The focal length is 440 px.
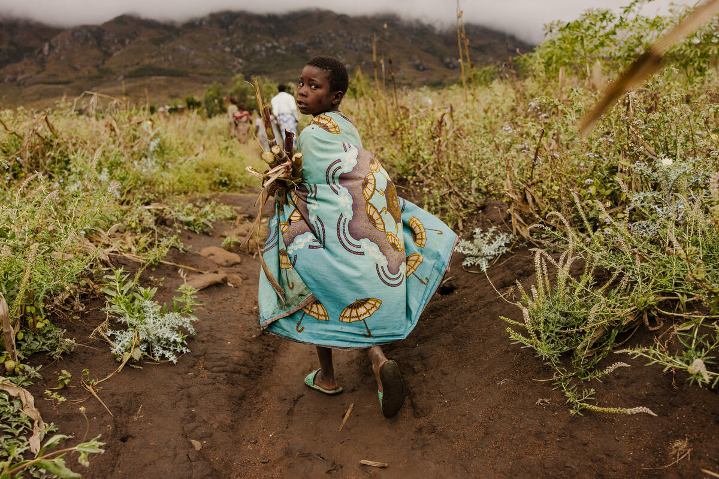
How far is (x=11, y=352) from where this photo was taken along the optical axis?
1.88 m

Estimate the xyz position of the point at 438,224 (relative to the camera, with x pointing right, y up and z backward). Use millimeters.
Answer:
(447, 86, -2467)

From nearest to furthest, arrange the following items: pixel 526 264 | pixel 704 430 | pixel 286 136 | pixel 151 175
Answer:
pixel 704 430, pixel 286 136, pixel 526 264, pixel 151 175

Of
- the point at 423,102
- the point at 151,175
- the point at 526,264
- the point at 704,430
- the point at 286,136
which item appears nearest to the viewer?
the point at 704,430

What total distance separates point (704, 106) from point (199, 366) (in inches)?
133

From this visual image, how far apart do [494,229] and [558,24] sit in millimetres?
3095

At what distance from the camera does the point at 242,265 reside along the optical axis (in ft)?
13.0

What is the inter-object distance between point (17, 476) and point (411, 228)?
190 cm

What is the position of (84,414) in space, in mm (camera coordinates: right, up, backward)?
(-1164, -742, -1857)

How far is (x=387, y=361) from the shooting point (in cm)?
205

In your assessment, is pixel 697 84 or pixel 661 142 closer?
pixel 661 142

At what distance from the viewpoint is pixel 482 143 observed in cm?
371

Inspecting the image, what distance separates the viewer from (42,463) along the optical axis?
1.33 metres

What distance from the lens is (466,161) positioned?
3982 mm

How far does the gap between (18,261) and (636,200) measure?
2.89m

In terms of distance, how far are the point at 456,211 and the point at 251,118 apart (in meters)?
10.4

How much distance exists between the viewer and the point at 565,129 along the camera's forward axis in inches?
110

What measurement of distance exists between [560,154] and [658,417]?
6.15 feet

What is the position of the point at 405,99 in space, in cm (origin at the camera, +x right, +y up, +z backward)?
(62, 190, -595)

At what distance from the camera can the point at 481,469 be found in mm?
1761

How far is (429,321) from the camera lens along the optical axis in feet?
9.66

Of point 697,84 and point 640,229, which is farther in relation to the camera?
point 697,84
